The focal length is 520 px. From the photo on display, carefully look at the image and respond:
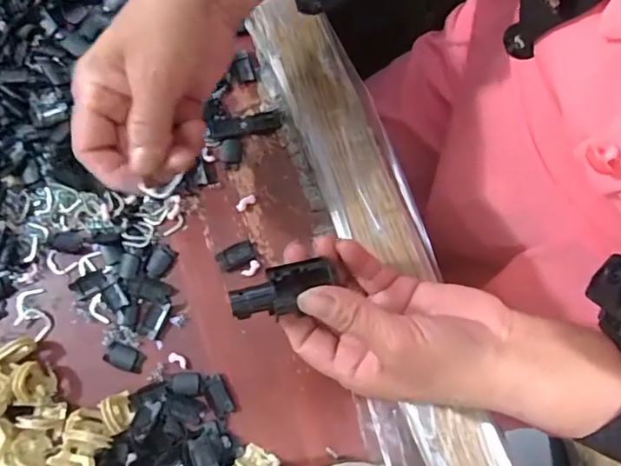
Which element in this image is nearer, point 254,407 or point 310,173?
point 254,407

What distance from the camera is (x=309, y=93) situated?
342mm

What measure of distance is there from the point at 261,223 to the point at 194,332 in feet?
0.26

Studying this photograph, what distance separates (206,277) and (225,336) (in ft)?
0.13

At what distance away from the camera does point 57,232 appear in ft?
1.13

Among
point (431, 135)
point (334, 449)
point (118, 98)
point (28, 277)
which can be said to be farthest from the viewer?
point (431, 135)

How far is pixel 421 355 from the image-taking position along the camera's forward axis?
0.750 feet

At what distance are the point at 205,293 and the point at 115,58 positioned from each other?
0.484 feet

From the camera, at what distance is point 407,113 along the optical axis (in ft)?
1.45

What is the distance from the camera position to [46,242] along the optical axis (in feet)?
1.12

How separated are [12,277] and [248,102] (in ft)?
0.63

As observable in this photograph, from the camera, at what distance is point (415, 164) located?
17.21 inches

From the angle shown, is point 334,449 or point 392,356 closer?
point 392,356

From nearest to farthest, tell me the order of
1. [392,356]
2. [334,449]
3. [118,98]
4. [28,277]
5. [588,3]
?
1. [588,3]
2. [392,356]
3. [118,98]
4. [334,449]
5. [28,277]

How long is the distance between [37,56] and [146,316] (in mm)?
191

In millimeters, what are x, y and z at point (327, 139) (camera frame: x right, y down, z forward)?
(11, -59, 331)

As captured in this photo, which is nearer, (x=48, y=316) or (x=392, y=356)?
(x=392, y=356)

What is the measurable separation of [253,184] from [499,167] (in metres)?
0.17

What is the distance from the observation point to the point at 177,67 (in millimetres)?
253

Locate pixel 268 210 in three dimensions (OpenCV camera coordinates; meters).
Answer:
(-0.027, -0.014, 0.340)

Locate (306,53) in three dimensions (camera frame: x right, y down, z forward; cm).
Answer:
(-0.3, -11.9, 34.7)

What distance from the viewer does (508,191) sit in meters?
0.36

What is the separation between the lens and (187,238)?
33.9 centimetres
